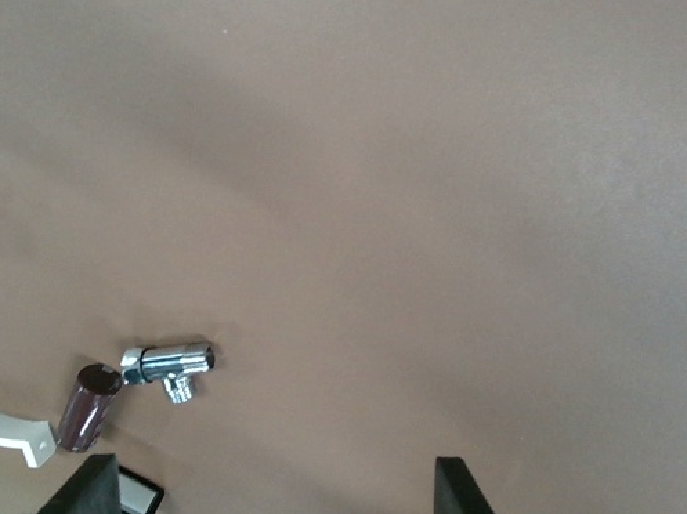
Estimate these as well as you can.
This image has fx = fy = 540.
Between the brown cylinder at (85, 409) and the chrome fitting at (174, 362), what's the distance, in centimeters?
approximately 7 cm

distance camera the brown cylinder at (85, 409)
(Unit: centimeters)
approximately 34 cm

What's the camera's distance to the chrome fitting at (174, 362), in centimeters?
approximately 34 cm

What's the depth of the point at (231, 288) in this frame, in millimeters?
approximately 332 mm

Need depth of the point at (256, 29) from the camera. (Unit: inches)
approximately 11 in

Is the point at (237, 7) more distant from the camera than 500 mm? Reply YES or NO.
NO

